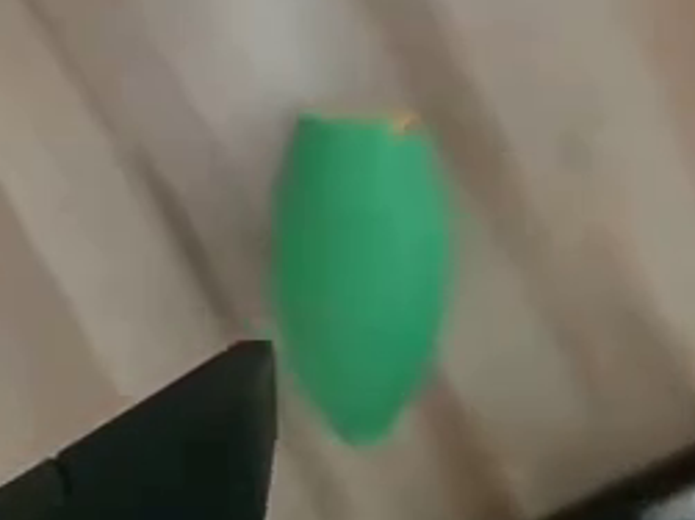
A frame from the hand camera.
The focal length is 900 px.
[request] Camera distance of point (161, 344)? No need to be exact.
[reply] 264 mm
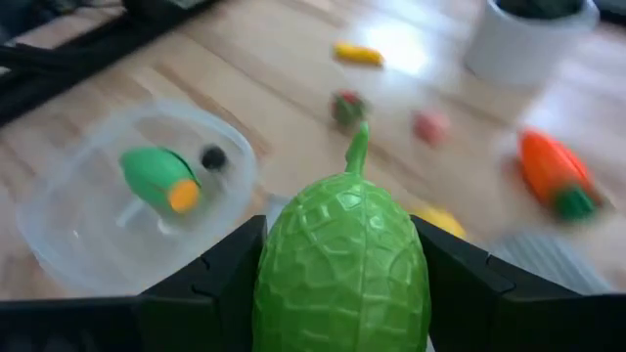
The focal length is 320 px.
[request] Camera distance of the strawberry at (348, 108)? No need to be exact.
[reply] 322 mm
